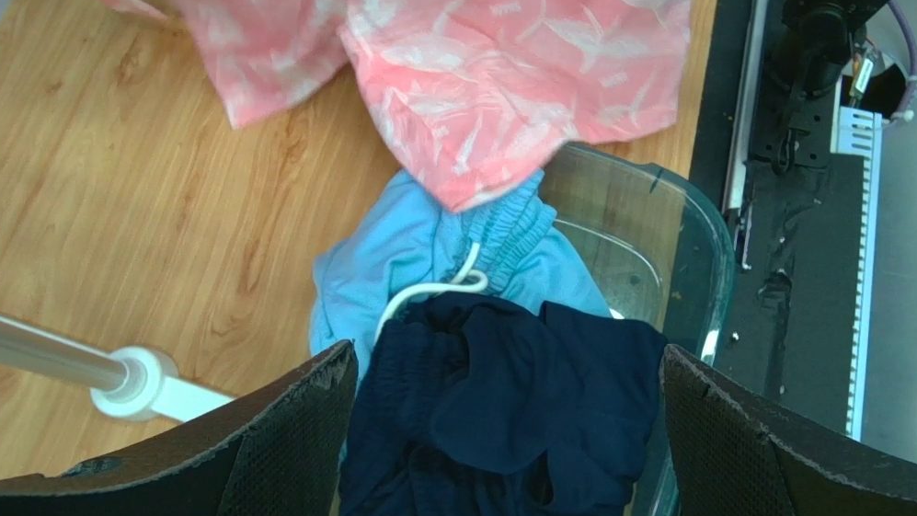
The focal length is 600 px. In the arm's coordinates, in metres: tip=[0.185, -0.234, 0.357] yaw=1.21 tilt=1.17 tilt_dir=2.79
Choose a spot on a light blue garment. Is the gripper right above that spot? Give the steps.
Light blue garment: pixel (406, 248)
Spot straight below the gripper: (524, 426)
Error right in the image ≈ -0.082 m
Error up in the image ≈ 0.119 m
Image right, in the arm's axes = (cos(yaw), sin(yaw)) = (cos(1.21), sin(1.21)) = (0.353, 0.936)
Image up, in the arm's axes = (-sin(yaw), cos(yaw)) = (-0.936, 0.353)
Move = error right × image right + error up × image up = -0.082 × (0.353, 0.936) + 0.119 × (-0.936, 0.353) = (-0.140, -0.035) m
Goal = tip + move = (0.185, -0.234) + (-0.140, -0.035) = (0.045, -0.269) m
Distance to move = √((-0.140)² + (-0.035)²) = 0.144 m
Lined up (within 0.02 m)? 0.144 ≥ 0.02, so no
